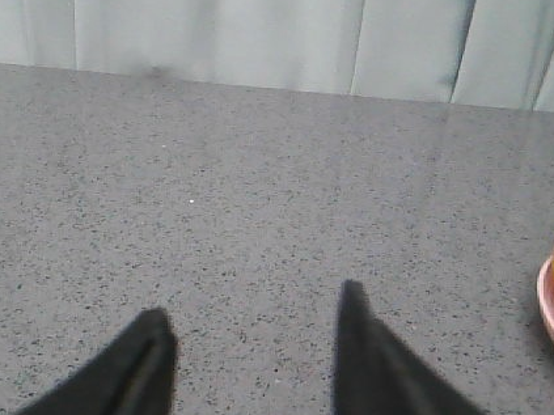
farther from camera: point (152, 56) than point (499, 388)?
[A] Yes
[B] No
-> A
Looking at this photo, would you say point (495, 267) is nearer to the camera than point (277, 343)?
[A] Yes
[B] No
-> B
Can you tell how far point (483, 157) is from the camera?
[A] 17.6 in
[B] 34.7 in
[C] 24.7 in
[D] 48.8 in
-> C
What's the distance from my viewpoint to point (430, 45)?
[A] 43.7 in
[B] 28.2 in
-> B
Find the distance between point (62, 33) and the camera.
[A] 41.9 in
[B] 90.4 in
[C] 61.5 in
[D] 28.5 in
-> D
